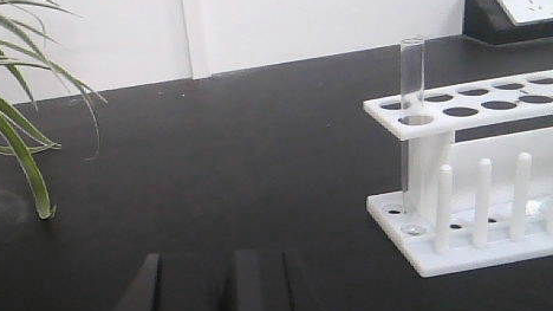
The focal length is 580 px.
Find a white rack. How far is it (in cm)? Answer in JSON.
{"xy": [521, 195], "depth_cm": 40.3}
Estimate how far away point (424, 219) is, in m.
0.44
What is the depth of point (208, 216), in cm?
50.2
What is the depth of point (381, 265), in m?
0.41
